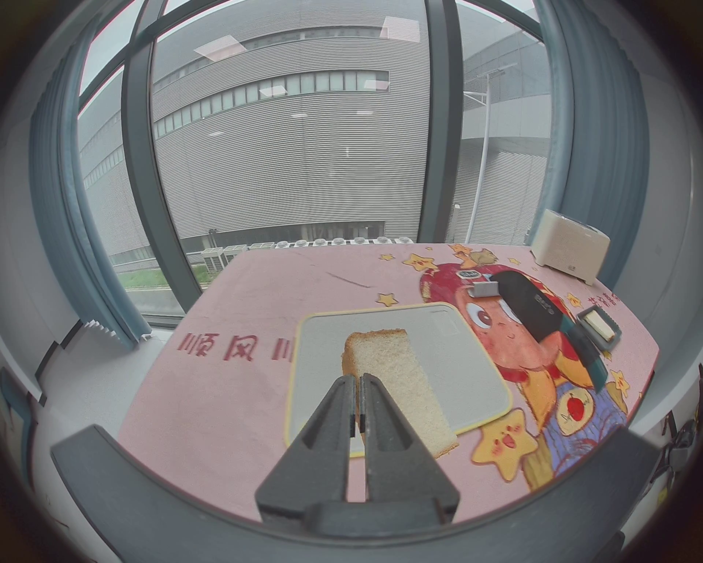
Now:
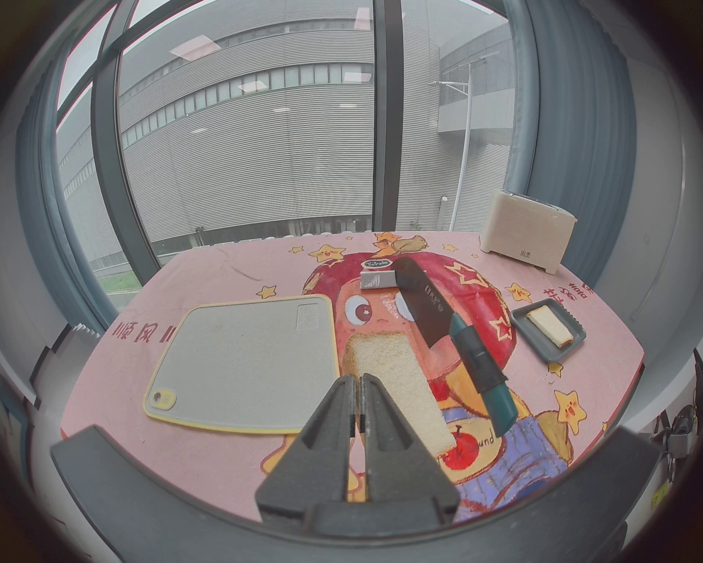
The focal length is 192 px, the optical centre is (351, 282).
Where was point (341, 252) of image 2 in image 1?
[432, 262]
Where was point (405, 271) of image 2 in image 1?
[512, 282]
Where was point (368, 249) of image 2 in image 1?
[453, 260]
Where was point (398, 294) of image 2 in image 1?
[501, 301]
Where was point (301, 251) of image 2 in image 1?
[393, 259]
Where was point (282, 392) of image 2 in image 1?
[463, 392]
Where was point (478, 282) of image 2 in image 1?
[546, 292]
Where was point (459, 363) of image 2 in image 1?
[558, 353]
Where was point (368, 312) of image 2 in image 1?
[488, 318]
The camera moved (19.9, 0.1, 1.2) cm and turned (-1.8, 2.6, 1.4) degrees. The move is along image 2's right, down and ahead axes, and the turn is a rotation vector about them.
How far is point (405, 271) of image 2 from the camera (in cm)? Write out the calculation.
In image 1: (512, 282)
Lens distortion: too large to triangulate
Estimated depth ~ 29.0 cm
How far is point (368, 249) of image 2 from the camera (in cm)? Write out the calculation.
In image 1: (453, 260)
Lens distortion: too large to triangulate
Estimated depth ~ 45.2 cm
